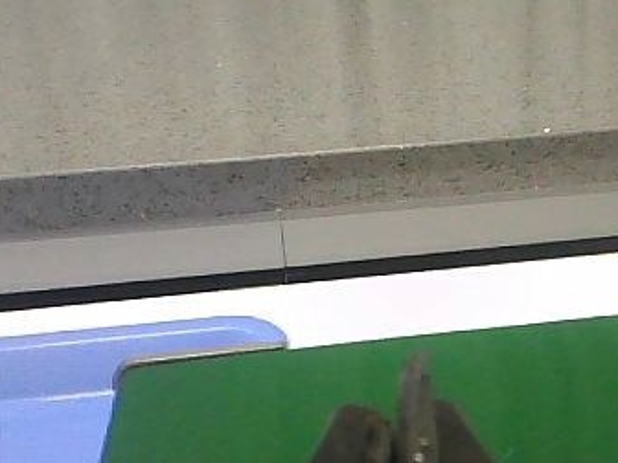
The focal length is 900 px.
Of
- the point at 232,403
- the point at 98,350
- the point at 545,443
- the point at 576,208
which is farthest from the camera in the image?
the point at 576,208

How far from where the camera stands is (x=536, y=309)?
55.2 cm

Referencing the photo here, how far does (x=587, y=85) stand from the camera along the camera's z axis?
0.64 m

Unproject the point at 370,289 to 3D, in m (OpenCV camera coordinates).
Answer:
(0.041, 0.038, 0.592)

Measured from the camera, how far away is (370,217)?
1.940 feet

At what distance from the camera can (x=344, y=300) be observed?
1.917 ft

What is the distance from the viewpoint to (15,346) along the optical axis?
51.1 centimetres

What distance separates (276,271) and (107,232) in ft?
0.36

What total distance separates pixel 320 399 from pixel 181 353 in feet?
0.25

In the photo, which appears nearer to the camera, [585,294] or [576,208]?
[585,294]

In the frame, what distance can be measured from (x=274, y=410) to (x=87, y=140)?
28.8 cm

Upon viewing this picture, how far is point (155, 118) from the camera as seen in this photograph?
63.7cm

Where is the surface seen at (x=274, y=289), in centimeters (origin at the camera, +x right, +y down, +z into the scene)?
(-2.2, 3.9, 60.5)

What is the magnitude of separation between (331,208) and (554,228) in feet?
0.51

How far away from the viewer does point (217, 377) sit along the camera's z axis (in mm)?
411

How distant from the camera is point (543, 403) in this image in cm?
37.3

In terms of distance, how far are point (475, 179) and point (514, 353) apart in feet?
0.64

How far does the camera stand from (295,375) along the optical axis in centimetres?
40.8

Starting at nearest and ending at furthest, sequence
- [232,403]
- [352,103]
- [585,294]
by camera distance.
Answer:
1. [232,403]
2. [585,294]
3. [352,103]

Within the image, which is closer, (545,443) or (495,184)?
(545,443)

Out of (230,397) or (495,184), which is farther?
(495,184)

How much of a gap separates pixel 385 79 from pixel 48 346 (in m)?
0.32

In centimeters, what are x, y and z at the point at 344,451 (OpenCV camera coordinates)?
(0.4, 2.2, 9.2)
